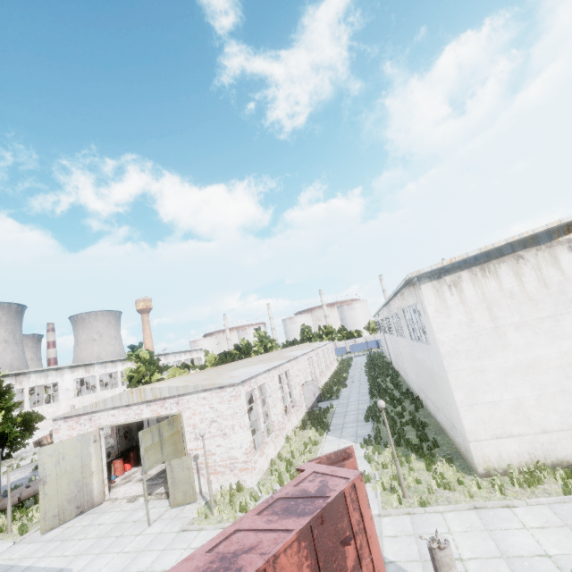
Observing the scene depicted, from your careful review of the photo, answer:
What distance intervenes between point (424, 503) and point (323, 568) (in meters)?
6.47

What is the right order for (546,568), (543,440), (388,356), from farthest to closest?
(388,356)
(543,440)
(546,568)

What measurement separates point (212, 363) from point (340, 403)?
985 inches

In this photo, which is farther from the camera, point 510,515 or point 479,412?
point 479,412

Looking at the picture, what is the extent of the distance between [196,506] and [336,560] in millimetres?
10677

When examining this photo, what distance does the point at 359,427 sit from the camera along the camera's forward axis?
19.1 meters

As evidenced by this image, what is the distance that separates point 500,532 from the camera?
8.10 m

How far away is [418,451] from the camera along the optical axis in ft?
43.6

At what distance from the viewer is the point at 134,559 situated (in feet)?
34.4

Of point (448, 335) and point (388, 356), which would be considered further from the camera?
point (388, 356)

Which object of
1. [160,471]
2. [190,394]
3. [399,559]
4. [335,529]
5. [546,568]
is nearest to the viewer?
[335,529]

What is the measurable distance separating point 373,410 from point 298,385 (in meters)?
7.39

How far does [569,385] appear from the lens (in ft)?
34.3

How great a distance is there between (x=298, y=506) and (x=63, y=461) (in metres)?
15.8

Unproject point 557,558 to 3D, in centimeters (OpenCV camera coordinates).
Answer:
(659, 661, 695)

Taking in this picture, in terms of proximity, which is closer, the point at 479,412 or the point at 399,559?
the point at 399,559

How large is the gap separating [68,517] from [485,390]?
2071 centimetres

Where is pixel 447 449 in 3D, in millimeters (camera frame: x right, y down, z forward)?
(7663, 7748, 13586)

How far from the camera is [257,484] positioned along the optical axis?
46.5 feet

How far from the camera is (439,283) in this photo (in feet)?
39.5

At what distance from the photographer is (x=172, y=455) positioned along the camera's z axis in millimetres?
14359

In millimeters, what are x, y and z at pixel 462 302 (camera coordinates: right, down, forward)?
(7237, 678, 11727)

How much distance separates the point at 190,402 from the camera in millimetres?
15500
